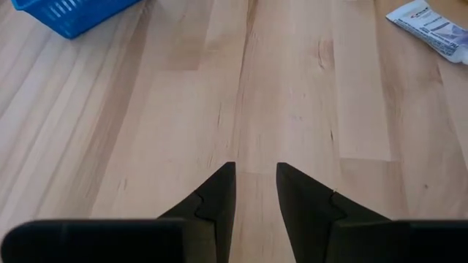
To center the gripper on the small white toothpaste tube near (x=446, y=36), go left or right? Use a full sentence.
To center on the small white toothpaste tube near (x=446, y=36), the arm must translate right.

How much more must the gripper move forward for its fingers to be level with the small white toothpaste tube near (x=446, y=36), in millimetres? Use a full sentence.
Looking down the gripper's axis, the fingertips are behind the small white toothpaste tube near (x=446, y=36) by 136 millimetres.

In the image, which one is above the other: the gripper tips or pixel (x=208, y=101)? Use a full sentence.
Pixel (x=208, y=101) appears above the gripper tips in the image.

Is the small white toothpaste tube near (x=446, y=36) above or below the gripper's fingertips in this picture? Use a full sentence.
In the picture, the small white toothpaste tube near (x=446, y=36) is above the gripper's fingertips.

